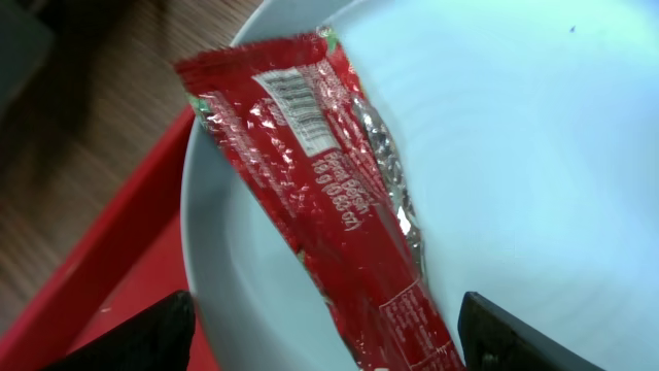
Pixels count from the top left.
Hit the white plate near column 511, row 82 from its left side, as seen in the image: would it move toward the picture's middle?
No

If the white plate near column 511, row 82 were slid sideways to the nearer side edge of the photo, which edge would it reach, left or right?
Right

